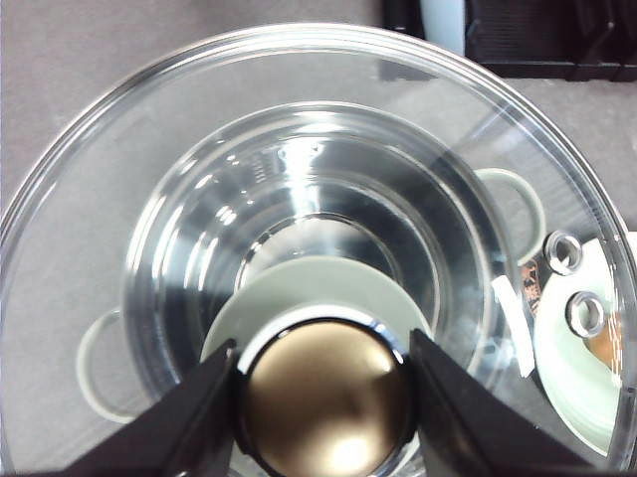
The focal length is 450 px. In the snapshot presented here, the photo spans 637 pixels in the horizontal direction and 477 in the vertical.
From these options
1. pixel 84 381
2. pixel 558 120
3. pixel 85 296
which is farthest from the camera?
pixel 558 120

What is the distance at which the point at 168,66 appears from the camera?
0.537 ft

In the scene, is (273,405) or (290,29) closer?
(273,405)

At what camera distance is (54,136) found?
42.8cm

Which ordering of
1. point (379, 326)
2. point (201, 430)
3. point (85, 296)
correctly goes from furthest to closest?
point (85, 296) → point (379, 326) → point (201, 430)

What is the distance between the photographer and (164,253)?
26.8 cm

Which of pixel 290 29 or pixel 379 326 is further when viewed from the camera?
pixel 290 29

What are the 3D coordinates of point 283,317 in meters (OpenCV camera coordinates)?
(-0.011, 0.018, 0.100)

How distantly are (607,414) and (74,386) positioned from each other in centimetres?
47.3

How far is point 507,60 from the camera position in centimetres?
44.7

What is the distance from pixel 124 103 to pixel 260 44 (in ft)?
0.178

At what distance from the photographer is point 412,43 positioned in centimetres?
17.4

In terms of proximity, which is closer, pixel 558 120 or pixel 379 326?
pixel 379 326

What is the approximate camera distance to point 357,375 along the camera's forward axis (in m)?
0.095

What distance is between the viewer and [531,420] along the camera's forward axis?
38.9 centimetres

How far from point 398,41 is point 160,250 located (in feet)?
0.581

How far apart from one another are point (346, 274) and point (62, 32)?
18.74 inches

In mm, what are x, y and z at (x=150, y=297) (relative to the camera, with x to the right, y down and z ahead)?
(-107, 35, 268)

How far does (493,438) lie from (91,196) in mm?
434

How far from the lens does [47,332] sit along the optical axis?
0.395 m

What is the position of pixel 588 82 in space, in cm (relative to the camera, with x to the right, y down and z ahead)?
(26.5, -16.0, 46.8)

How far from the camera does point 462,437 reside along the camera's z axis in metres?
0.075

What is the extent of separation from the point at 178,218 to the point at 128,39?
286 mm
